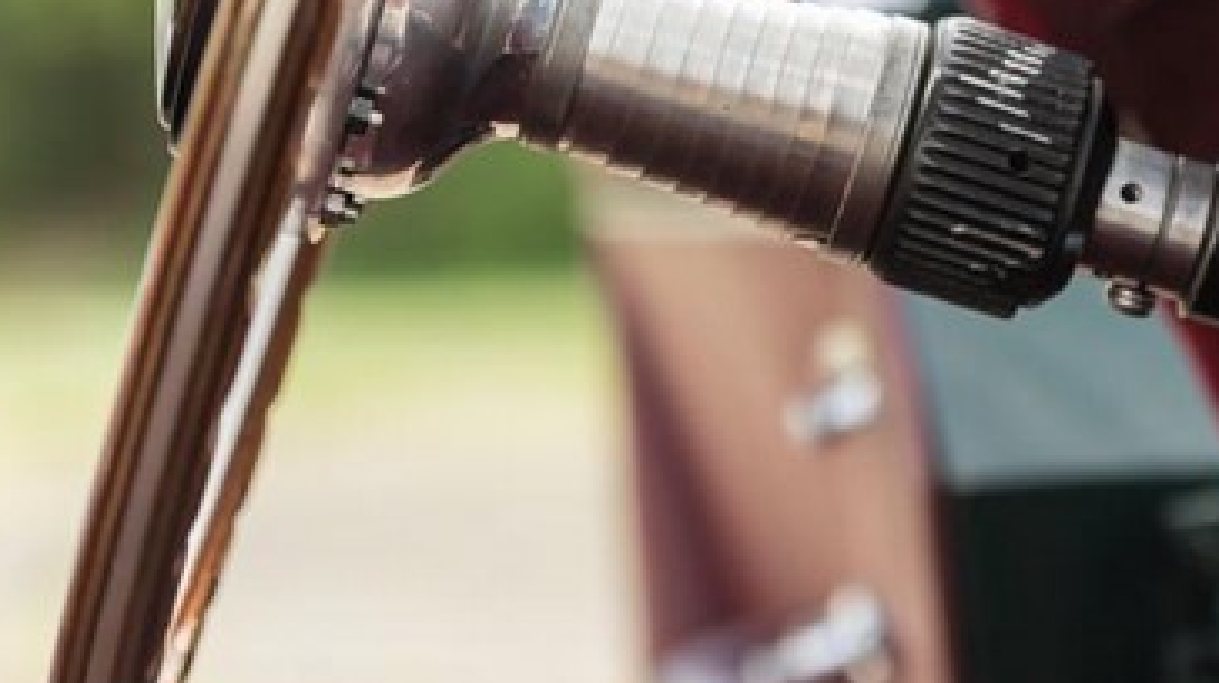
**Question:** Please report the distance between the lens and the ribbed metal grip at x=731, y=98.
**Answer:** ~124 cm.

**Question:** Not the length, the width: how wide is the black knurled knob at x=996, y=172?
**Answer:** ~7 cm.

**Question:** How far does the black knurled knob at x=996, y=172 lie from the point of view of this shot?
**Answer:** ~124 cm.

